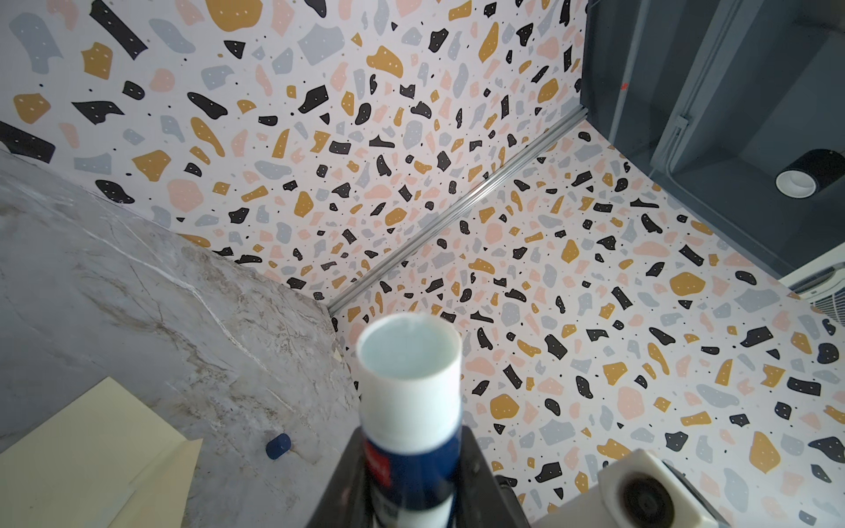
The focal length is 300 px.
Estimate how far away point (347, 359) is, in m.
0.895
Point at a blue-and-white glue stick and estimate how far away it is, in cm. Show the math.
Position in the image: (409, 345)
Edges: (361, 420), (460, 420)
Size in the image = 460 - 361 = 99 px
Actual size ~ 2.3 cm
Distance = focal length * actual size / size in the image = 300 * 2.3 / 99 = 7.0 cm
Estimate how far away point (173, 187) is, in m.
0.511
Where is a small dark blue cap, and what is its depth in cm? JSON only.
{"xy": [277, 448], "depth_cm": 44.0}
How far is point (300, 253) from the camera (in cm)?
74.7
